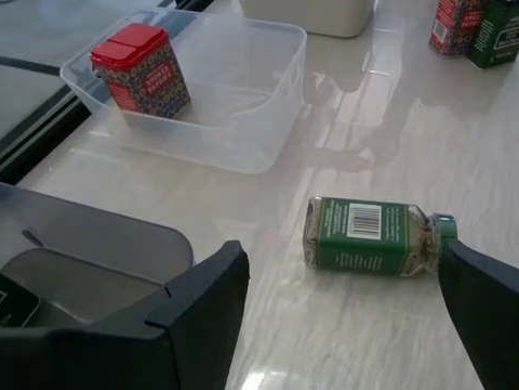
In this camera frame, is the red spice box seen at [132, 59] above or below where the gripper is pointing, i.e. should it move up or down? Reply in plain English.
Up from the camera's view.
What about the toppled jar seen at [375, 237], within 30 centimeters of the jaw tips?
yes
L/R offset to the red spice box seen at [132, 59] from the tips? Reply in plain English.
Should be 16.9 centimeters to the left.
How far does the hand have to reach forward to get level with the red spice box seen at [132, 59]? Reply in plain English.
Around 23.5 centimeters forward.
